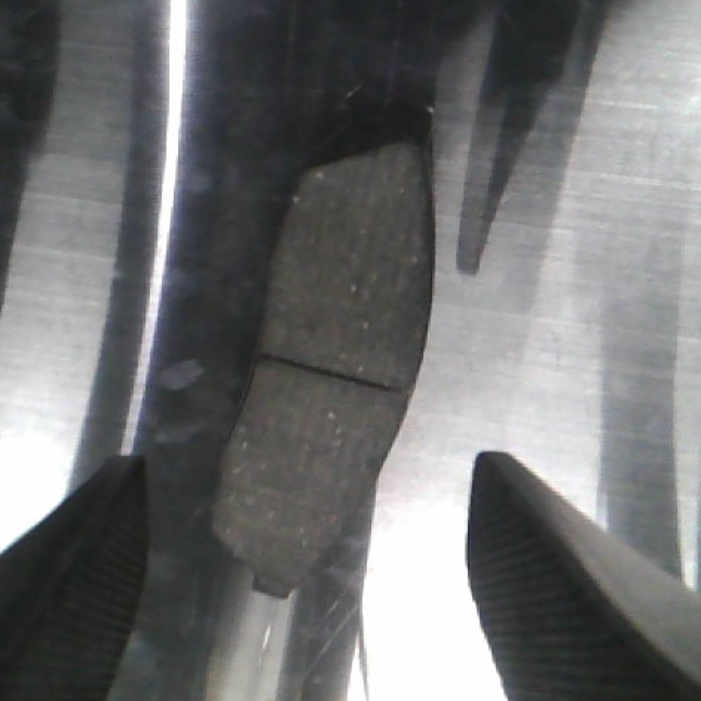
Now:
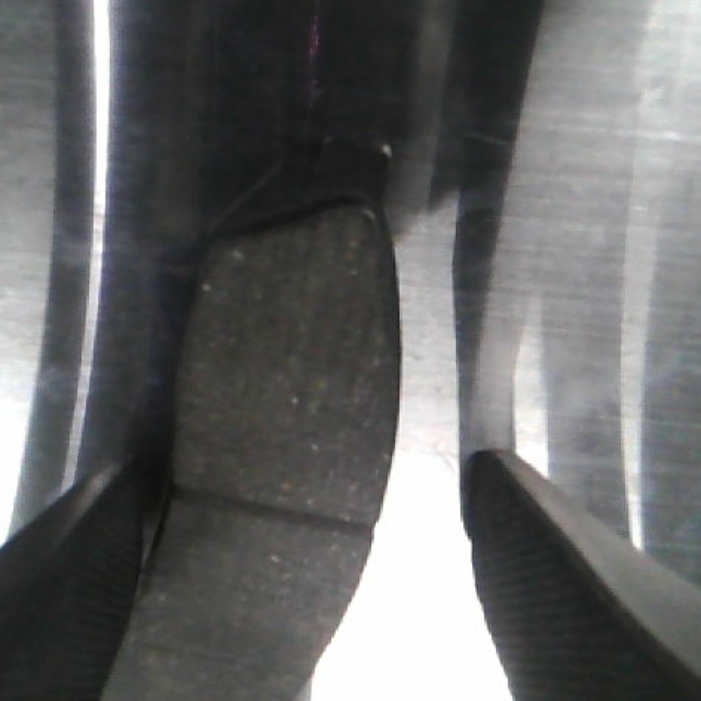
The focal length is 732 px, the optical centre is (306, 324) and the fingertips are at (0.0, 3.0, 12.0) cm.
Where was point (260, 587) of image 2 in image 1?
[319, 439]
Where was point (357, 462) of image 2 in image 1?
[397, 339]
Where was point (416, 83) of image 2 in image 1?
[458, 62]
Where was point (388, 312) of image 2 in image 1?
[425, 222]
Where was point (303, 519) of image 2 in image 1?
[355, 384]
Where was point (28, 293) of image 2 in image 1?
[120, 207]
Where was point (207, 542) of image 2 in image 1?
[281, 400]
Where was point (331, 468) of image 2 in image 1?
[378, 343]
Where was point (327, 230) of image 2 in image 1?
[384, 159]
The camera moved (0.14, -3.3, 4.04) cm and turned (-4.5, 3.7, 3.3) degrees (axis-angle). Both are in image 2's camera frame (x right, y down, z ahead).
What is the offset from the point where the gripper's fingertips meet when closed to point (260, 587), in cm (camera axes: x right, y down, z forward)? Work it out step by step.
Same point in image 1: (319, 439)
Lens distortion: small
With the camera's turn undone = (319, 439) rotated by (4.5, -3.7, -3.3) degrees = (277, 381)
Parallax in y = 381 − 587 = -206 px
Pixels from centre = 381 − 324 = 57 px
Depth = (focal length × move down − pixels from centre × move ahead) / parallax = (732 × (-3.3) − 57 × 4.04) / (-206) = (-2415.6 − 230.28) / (-206) = -2645.88 / (-206) = 12.8 cm
Right of the camera = (x − centre x) × depth / focal length = (260 − 306) × 12.8 / 732 = -0.8 cm
Down from the camera = (y − centre y) × depth / focal length = (587 − 324) × 12.8 / 732 = 4.6 cm
From the fingertips = (right, down, depth) − fingertips = (-0.8, 4.6, 12.8) − (0.0, 3.0, 12.0) = (-0.8, 1.6, 0.8) cm
Between the fingers? no
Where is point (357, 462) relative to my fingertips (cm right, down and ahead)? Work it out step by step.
Same point in image 1: (397, 339)
Lens distortion: small
With the camera's turn undone = (397, 339) rotated by (4.5, -3.7, -3.3) degrees = (348, 278)
Parallax in y = 278 − 462 = -184 px
Pixels from centre = 278 − 324 = -46 px
Depth = (focal length × move down − pixels from centre × move ahead) / parallax = (732 × (-3.3) − (-46) × 4.04) / (-184) = (-2415.6 − (-185.84)) / (-184) = -2229.76 / (-184) = 12.1 cm
Right of the camera = (x − centre x) × depth / focal length = (357 − 306) × 12.1 / 732 = 0.8 cm
Down from the camera = (y − centre y) × depth / focal length = (462 − 324) × 12.1 / 732 = 2.3 cm
From the fingertips = (right, down, depth) − fingertips = (0.8, 2.3, 12.1) − (0.0, 3.0, 12.0) = (0.8, -0.7, 0.1) cm
Between the fingers? yes
